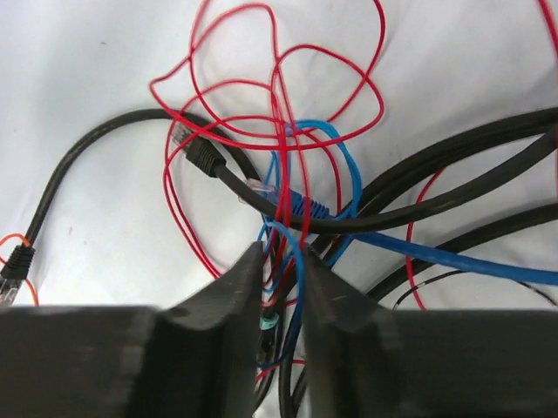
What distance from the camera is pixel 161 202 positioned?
0.204 meters

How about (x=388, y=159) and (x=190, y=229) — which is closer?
(x=388, y=159)

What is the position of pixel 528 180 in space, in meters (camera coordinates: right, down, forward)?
(0.102, -0.013, 0.139)

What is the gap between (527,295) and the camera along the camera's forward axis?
14.4 centimetres

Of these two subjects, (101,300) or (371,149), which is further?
(101,300)

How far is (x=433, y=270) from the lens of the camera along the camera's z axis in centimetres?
15.6

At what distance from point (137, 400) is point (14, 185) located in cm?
29.1

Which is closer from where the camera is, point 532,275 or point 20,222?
point 532,275

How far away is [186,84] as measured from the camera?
19.0 cm

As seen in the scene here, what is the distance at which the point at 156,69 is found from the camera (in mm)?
196

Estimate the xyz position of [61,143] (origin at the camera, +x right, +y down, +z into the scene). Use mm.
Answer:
(-150, -46, 228)

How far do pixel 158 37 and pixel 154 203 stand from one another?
0.316ft

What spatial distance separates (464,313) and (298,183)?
14.0 cm

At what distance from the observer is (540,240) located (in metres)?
0.140

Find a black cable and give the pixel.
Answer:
(261, 200)

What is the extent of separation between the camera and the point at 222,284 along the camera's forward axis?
9.5 centimetres

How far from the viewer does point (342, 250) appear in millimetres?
164

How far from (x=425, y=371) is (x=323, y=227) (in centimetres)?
10.7
